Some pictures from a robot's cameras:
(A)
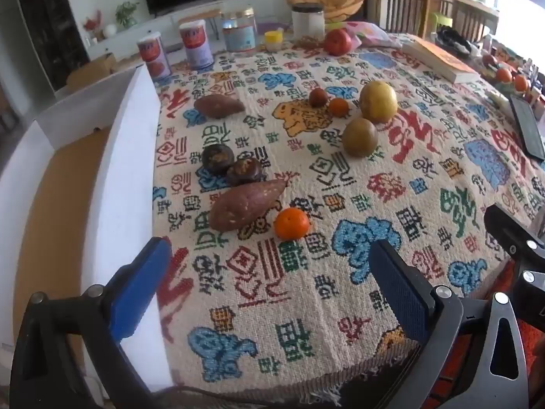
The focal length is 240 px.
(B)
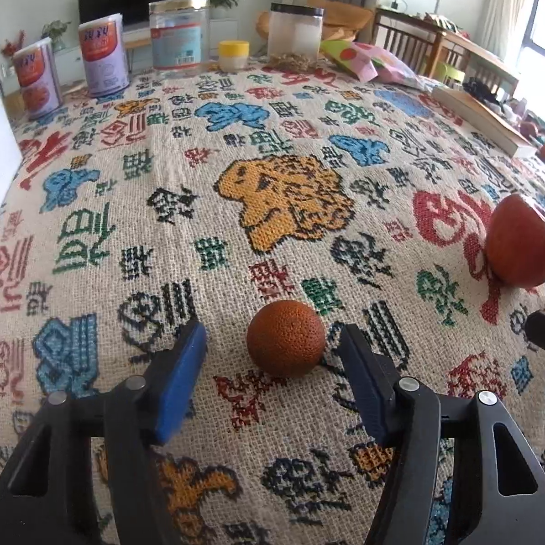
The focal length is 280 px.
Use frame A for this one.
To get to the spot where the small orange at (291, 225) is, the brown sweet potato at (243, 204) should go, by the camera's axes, 2 inches to the right, 1 inch down and 0 inches back.
